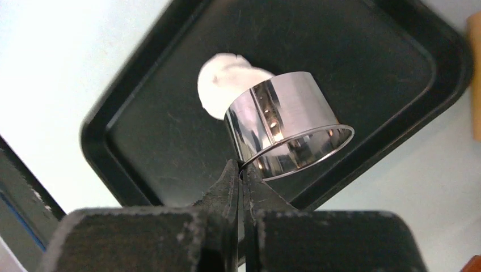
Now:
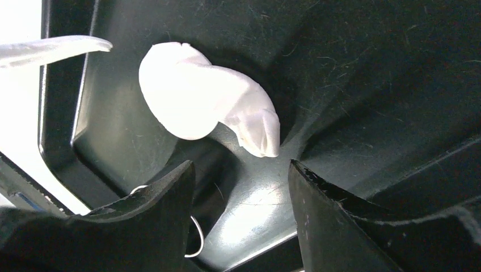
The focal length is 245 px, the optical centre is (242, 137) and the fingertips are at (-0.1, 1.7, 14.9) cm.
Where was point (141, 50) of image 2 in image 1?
[204, 58]
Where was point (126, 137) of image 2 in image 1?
[166, 122]
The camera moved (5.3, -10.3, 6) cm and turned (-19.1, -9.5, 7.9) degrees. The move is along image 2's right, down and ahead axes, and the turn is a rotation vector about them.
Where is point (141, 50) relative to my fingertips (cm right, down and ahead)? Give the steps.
In image 1: (204, 58)
Lens distortion: small
Corrected for the turn = (204, 58) rotated by (19.1, 9.5, -7.9) degrees = (224, -40)
Shift in y = -40 − 50 = -90 px
Pixels from centre = -40 − 137 = -177 px
Depth = (focal length × move down − pixels from centre × move ahead) / shift = (245 × (-10.3) − (-177) × 6) / (-90) = (-2523.5 − (-1062)) / (-90) = -1461.5 / (-90) = 16.2 cm
Right of the camera = (x − centre x) × depth / focal length = (141 − 242) × 16.2 / 245 = -6.7 cm
Down from the camera = (y − centre y) × depth / focal length = (50 − 137) × 16.2 / 245 = -5.8 cm
Offset = (right, down, depth) − fingertips = (-6.7, -5.8, 16.2) − (-0.1, 1.7, 14.9) = (-6.6, -7.5, 1.3) cm
Between the fingers? no
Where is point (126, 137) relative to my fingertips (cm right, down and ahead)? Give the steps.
In image 1: (166, 122)
Lens distortion: small
Corrected for the turn = (166, 122) rotated by (19.1, 9.5, -7.9) degrees = (198, 46)
Shift in y = 46 − 137 = -91 px
Pixels from centre = 46 − 137 = -91 px
Depth = (focal length × move down − pixels from centre × move ahead) / shift = (245 × (-10.3) − (-91) × 6) / (-91) = (-2523.5 − (-546)) / (-91) = -1977.5 / (-91) = 21.7 cm
Right of the camera = (x − centre x) × depth / focal length = (126 − 242) × 21.7 / 245 = -10.3 cm
Down from the camera = (y − centre y) × depth / focal length = (137 − 137) × 21.7 / 245 = 0.0 cm
Offset = (right, down, depth) − fingertips = (-10.3, 0.0, 21.7) − (-0.1, 1.7, 14.9) = (-10.2, -1.7, 6.8) cm
Between the fingers? no
